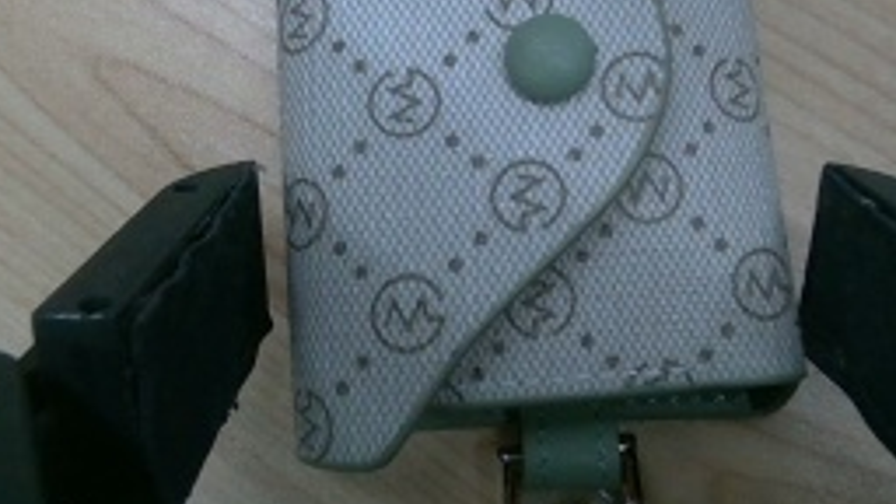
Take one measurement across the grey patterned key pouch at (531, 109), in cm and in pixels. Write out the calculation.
True span ≈ 5.6 cm
Edges: (283, 120), (759, 100)
Apparent span = √((759 - 283)² + (120 - 100)²) = 476 px
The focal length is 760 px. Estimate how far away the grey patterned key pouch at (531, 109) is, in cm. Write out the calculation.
Distance = focal length × true span / apparent span = 760 × 5.6 / 476 = 8.9 cm
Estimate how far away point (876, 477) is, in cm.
10.6
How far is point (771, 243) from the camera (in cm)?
8.0
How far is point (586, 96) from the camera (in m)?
0.088
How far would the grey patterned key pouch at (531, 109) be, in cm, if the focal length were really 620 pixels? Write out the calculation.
Distance = focal length × true span / apparent span = 620 × 5.6 / 476 = 7.3 cm
